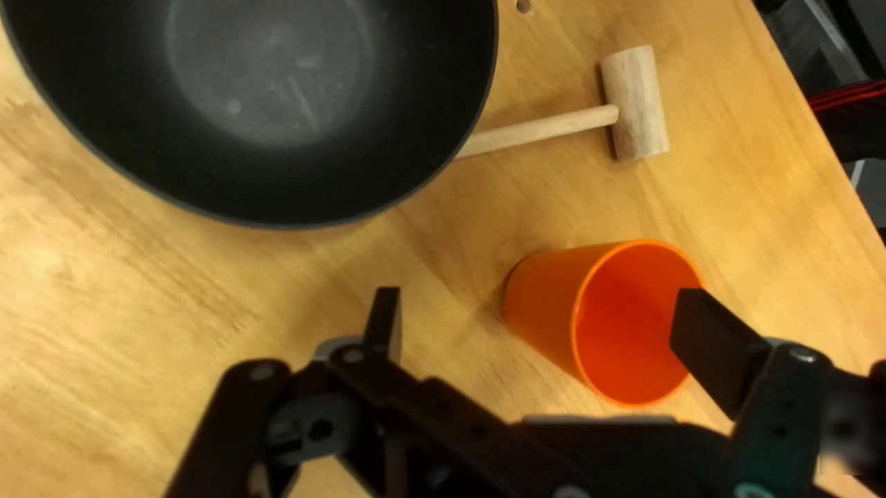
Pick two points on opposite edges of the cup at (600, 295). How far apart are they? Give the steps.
True size ≈ 6.6 cm
Edge pixels: (587, 384), (609, 243)
Size in the image = √((609 − 587)² + (384 − 243)²) = 143 px
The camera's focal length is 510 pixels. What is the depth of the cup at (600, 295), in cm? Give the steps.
Depth = focal length × true size ÷ size in the image = 510 × 6.6 ÷ 143 = 23.5 cm
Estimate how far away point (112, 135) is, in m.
0.178
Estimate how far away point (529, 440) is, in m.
0.079
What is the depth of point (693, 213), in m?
0.344
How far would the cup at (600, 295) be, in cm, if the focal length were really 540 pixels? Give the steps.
Depth = focal length × true size ÷ size in the image = 540 × 6.6 ÷ 143 = 24.9 cm
